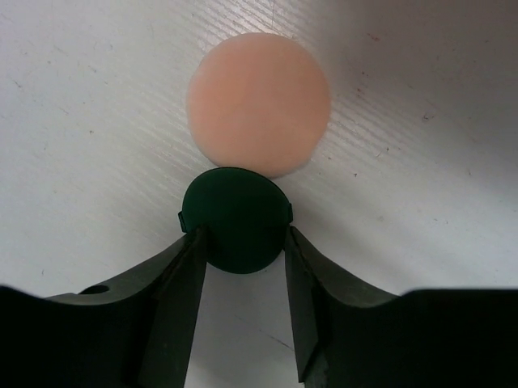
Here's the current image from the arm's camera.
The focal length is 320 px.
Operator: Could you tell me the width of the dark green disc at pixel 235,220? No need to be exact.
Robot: about 0.05 meters
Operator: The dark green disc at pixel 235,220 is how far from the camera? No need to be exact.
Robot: about 0.14 meters
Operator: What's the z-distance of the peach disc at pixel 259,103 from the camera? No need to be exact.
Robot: about 0.13 meters
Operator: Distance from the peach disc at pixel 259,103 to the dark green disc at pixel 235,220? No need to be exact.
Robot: about 0.05 meters
